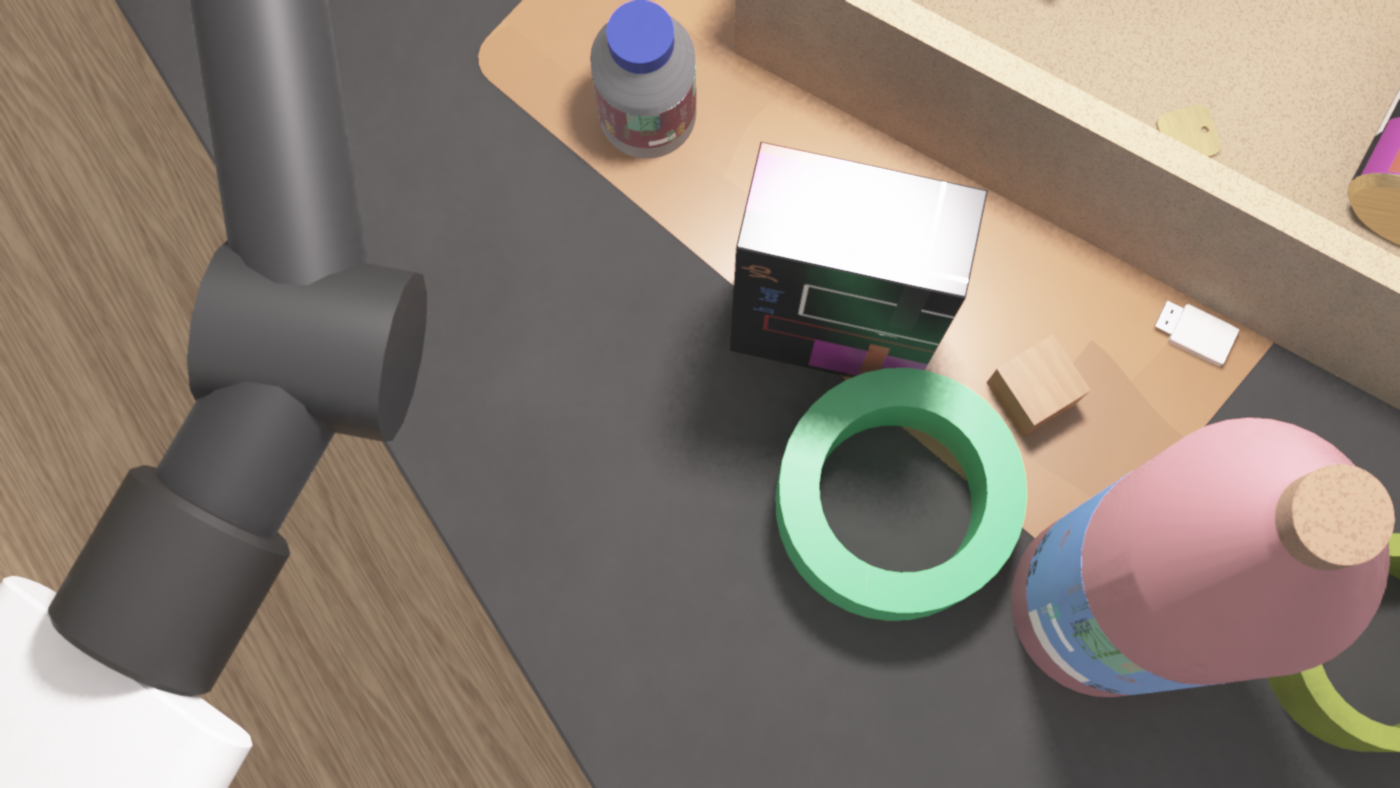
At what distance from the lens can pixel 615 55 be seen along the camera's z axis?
76.5 centimetres

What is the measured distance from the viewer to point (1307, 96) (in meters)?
0.858

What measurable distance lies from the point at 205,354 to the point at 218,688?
1.034 meters

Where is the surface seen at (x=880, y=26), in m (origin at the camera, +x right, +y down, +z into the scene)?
(0.079, -0.160, 0.750)

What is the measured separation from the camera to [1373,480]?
0.508 meters

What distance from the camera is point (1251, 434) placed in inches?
22.66

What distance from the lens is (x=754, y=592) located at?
2.669 feet

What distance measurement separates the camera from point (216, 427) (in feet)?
2.007

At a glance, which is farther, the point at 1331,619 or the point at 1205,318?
the point at 1205,318

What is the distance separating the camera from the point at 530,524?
0.821 meters

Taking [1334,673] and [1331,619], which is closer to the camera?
[1331,619]

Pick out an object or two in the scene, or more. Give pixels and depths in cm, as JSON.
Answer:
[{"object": "bottle", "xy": [1208, 565], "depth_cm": 55.2}]

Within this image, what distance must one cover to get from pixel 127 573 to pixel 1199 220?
0.469m

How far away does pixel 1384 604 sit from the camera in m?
0.811

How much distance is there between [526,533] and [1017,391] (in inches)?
9.49

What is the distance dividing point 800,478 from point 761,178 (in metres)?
0.163

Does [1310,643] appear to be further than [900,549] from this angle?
No

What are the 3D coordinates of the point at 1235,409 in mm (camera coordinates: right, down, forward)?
(259, 7, 830)
